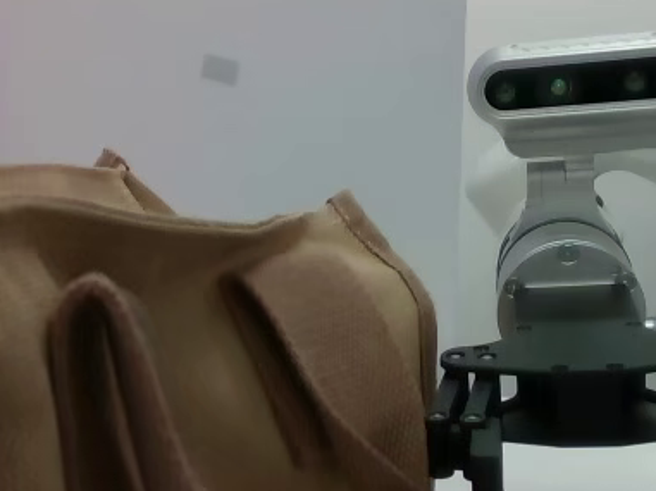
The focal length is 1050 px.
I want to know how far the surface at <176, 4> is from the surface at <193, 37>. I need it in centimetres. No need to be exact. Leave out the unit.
3
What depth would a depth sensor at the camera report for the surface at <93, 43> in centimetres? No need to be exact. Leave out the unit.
99
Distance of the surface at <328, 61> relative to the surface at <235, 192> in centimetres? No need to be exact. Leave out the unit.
15
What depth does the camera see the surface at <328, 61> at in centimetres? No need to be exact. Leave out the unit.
96
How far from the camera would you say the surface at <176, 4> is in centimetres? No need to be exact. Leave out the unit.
97
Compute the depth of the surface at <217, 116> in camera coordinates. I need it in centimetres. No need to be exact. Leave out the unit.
99
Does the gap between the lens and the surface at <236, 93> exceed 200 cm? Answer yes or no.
No.
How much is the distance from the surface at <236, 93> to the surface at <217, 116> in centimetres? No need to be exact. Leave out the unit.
3
